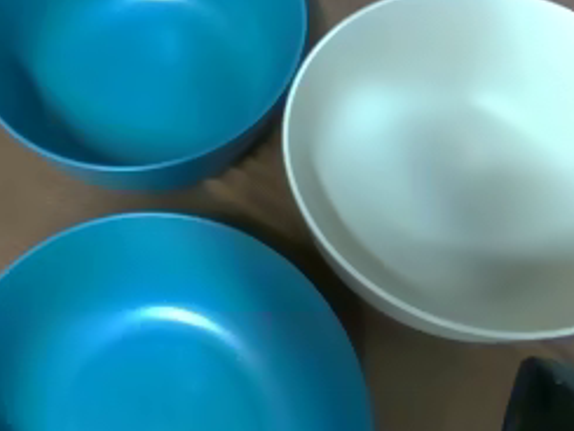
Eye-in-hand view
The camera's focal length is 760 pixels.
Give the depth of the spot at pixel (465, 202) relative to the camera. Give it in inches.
About 16.0 in.
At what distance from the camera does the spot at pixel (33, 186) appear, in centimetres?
About 39.4 cm.
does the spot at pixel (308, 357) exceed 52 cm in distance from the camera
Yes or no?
No.
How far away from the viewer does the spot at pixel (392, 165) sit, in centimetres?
About 41.2 cm.
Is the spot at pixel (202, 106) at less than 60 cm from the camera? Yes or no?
Yes.
